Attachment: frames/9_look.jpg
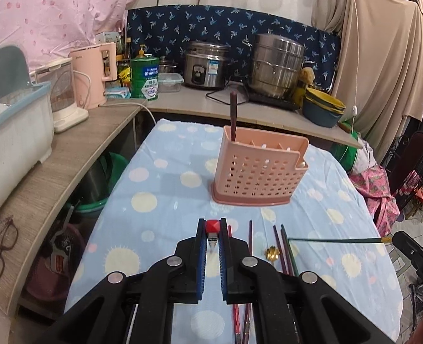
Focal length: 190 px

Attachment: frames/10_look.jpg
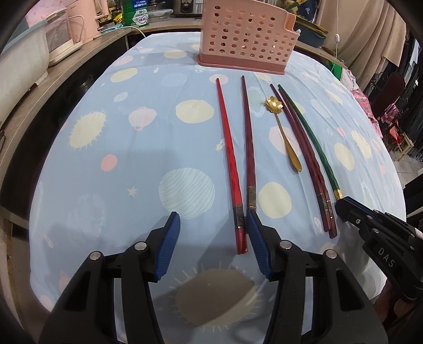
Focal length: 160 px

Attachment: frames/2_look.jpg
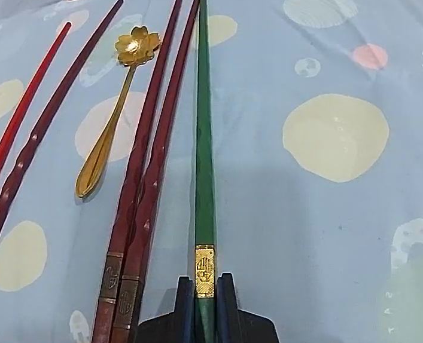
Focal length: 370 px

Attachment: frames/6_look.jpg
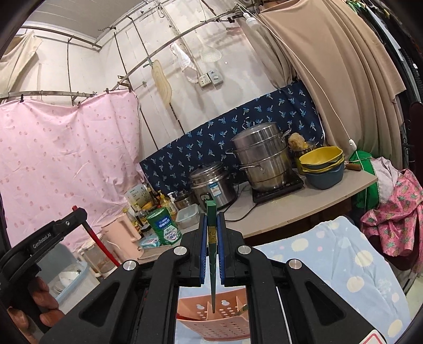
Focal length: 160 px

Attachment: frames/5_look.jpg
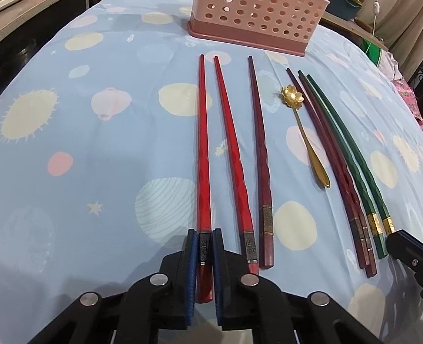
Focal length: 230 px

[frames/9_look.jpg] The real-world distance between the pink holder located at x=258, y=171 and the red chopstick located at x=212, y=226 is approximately 0.249 metres.
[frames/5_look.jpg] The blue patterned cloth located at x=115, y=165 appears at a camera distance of 0.141 metres.
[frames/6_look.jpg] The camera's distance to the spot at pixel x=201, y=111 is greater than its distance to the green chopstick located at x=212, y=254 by 1.088 metres.
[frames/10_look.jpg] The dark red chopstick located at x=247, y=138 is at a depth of 0.171 metres.
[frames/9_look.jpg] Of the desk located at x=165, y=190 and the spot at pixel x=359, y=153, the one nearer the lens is the desk located at x=165, y=190.
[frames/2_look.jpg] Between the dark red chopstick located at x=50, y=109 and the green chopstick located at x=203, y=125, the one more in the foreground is the green chopstick.
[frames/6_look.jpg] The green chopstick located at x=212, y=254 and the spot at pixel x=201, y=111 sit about 1.237 metres from each other.
